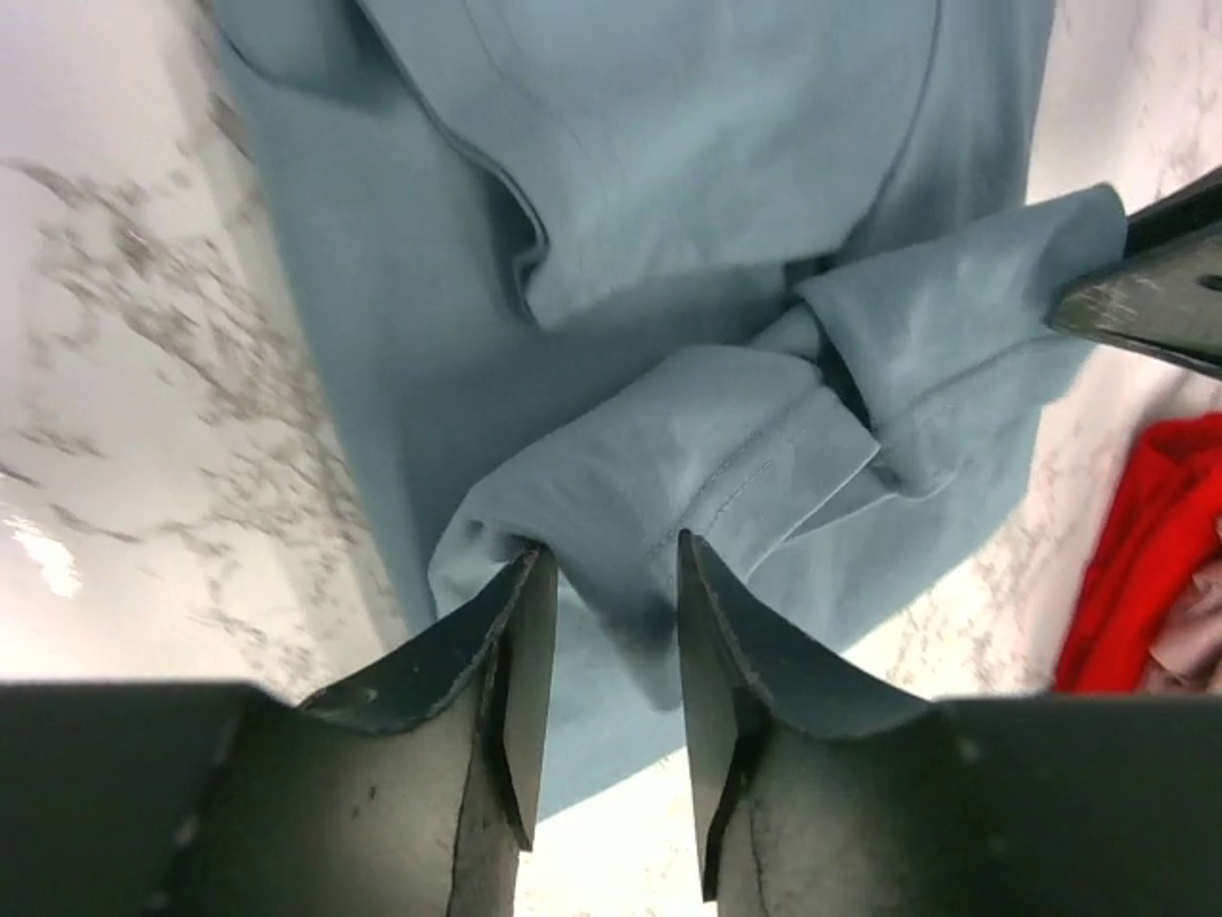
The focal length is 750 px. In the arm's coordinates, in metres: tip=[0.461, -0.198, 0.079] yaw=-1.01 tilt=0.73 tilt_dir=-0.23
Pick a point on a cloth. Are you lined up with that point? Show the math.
Cloth: pixel (545, 209)
Where the gripper would land, going straight down: (606, 549)
Offset right in the image: about 0.006 m (as if seen from straight overhead; perspective puts the point's pixel left of the landing spot)
Offset up in the image: about 0.064 m
Image right, in the arm's axes = (cos(yaw), sin(yaw)) = (cos(-1.01), sin(-1.01)) = (0.532, -0.847)
Image up, in the arm's axes = (-sin(yaw), cos(yaw)) = (0.847, 0.532)
Move = offset right * image right + offset up * image up = 0.006 * (0.532, -0.847) + 0.064 * (0.847, 0.532) = (0.057, 0.029) m
Goal = tip + move = (0.461, -0.198) + (0.057, 0.029) = (0.518, -0.169) m
Distance to move = sqrt(0.057^2 + 0.029^2) = 0.064 m
Lined up (within 0.02 m)? 0.064 >= 0.02, so no
